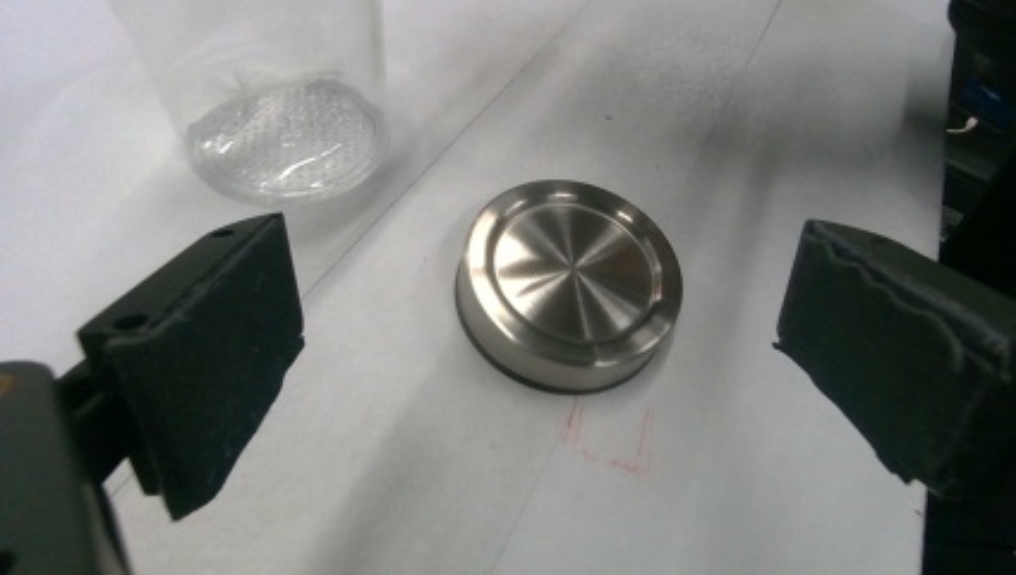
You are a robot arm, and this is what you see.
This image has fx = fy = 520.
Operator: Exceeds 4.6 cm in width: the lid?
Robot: yes
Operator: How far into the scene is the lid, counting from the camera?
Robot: 16.0 cm
